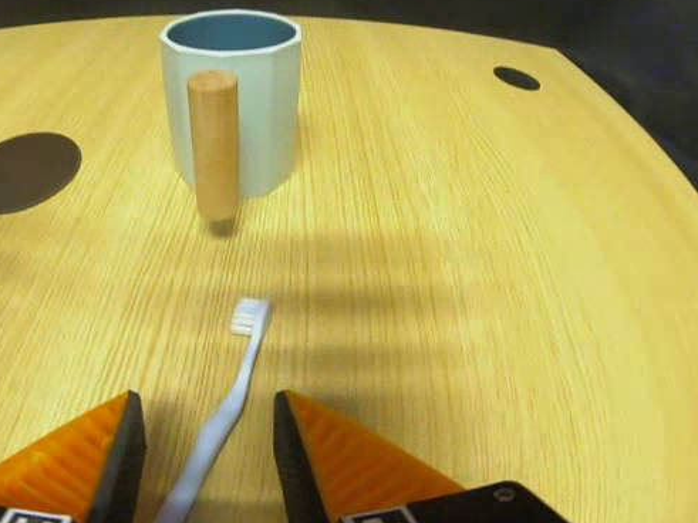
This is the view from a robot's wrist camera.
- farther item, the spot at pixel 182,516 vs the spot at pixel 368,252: The spot at pixel 368,252
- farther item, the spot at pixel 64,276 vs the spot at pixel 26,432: The spot at pixel 64,276
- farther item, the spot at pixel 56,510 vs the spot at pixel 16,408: The spot at pixel 16,408
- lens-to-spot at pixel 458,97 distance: 37.8 cm
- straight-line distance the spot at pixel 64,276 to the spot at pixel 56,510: 16.3 cm
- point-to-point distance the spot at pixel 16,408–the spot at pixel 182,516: 9.0 cm
